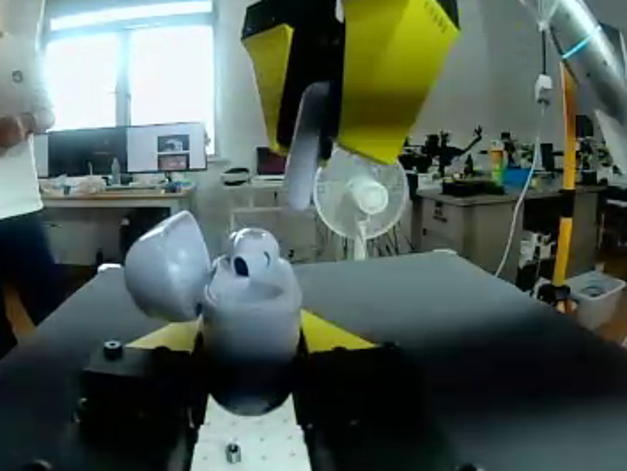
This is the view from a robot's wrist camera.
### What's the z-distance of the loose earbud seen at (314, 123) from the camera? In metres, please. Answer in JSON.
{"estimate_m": 0.08}

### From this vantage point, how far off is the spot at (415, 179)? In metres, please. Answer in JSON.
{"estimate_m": 1.91}

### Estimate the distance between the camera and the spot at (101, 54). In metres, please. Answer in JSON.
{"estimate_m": 2.43}

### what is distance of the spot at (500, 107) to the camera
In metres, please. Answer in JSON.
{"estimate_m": 2.80}

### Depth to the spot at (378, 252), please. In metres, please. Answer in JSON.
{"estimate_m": 2.05}

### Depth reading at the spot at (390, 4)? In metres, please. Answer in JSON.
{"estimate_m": 0.07}

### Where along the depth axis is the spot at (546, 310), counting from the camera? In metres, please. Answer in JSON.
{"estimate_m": 0.43}

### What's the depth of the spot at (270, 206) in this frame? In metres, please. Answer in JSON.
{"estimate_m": 2.46}

